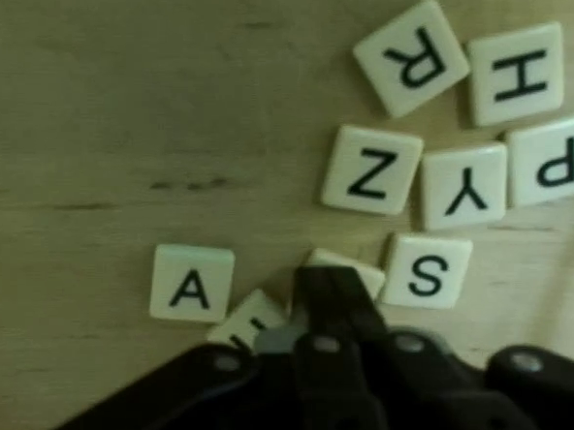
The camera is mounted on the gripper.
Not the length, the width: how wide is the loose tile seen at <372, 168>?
2.0cm.
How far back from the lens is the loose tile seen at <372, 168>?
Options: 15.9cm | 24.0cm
15.9cm
